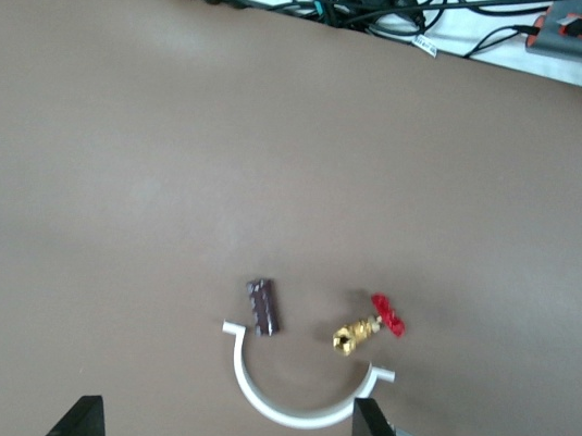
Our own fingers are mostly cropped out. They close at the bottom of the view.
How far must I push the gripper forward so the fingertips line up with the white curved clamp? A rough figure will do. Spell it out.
two hundred ninety-nine millimetres

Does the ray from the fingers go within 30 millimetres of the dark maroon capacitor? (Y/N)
Y

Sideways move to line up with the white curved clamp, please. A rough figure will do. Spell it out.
ninety-two millimetres right

